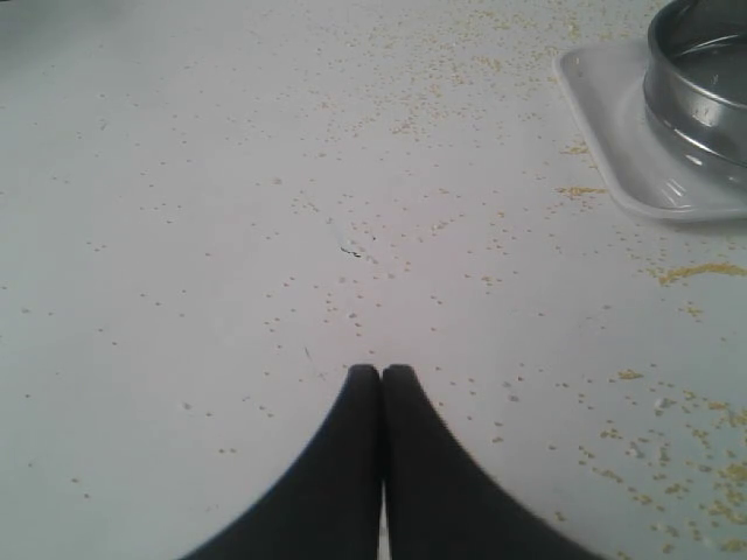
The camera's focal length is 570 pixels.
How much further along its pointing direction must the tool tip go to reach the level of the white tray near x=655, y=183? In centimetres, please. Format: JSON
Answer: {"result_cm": 22.8}
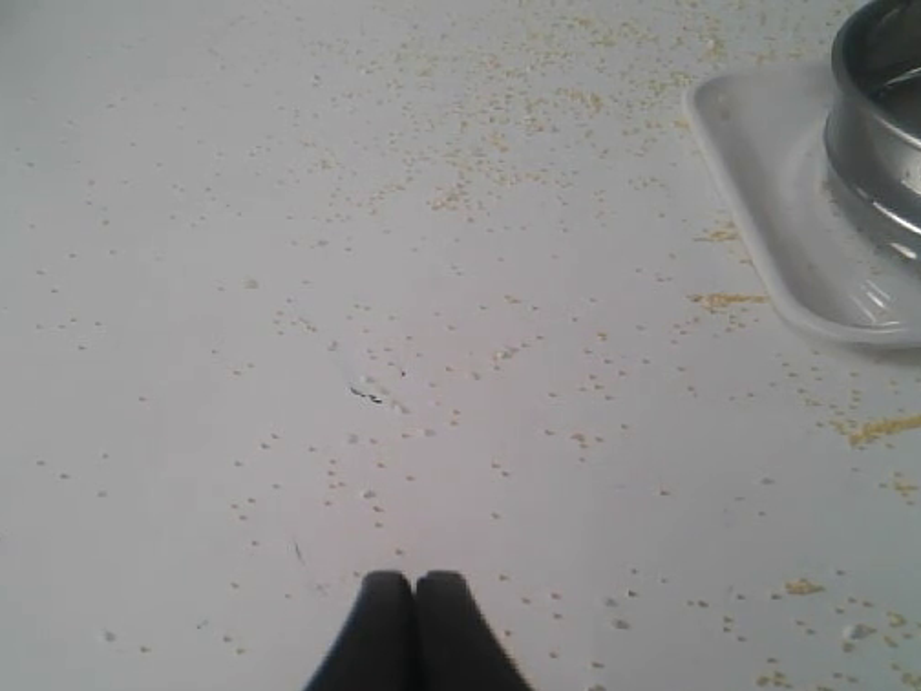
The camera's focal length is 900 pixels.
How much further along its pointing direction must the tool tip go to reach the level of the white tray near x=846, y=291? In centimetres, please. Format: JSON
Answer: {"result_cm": 22.6}
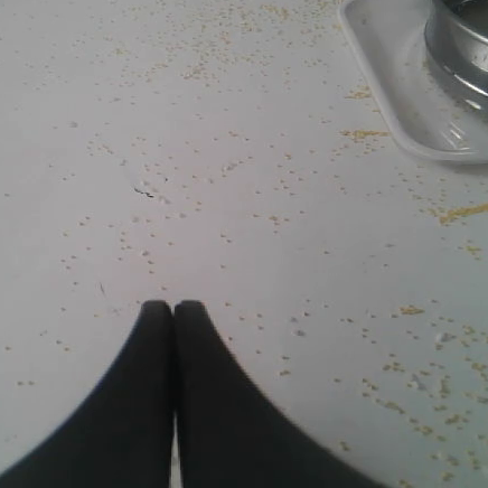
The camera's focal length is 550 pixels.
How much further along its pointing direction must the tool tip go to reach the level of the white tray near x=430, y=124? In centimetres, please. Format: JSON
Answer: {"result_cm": 23.1}
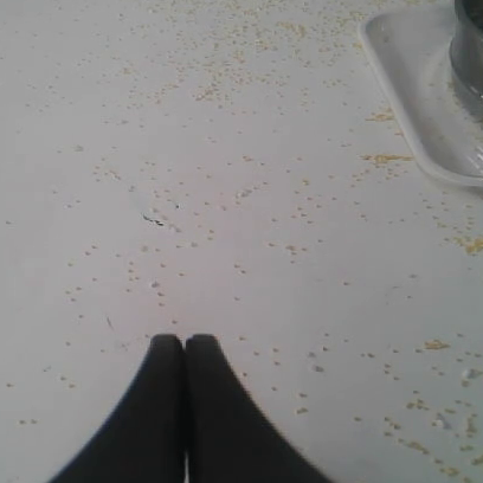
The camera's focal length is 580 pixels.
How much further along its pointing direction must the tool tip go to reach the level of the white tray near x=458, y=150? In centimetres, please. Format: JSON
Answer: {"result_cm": 22.9}
